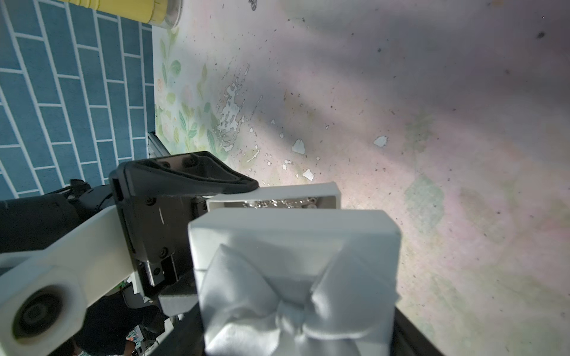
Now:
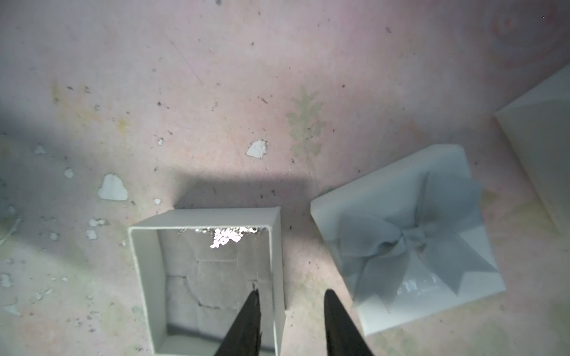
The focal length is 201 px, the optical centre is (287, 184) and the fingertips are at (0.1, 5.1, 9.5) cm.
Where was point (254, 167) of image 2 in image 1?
[376, 151]
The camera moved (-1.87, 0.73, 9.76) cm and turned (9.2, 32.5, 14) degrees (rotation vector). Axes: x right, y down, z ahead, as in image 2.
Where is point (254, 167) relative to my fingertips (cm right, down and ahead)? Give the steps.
Match in image 1: (376, 151)
Lens distortion: small, but non-square pixels can throw off triangulation
Depth ≈ 12.1 cm
Right of the camera = (x - centre x) · depth / focal length = (254 - 287) · 12.1 / 201 = -2.0 cm
Down from the camera = (y - centre y) · depth / focal length = (167 - 184) · 12.1 / 201 = -1.0 cm
Offset = (right, down, depth) - fingertips = (-2.0, -1.0, 12.1) - (0.1, 5.1, 9.5) = (-2.1, -6.1, 2.6) cm
Between the fingers? no
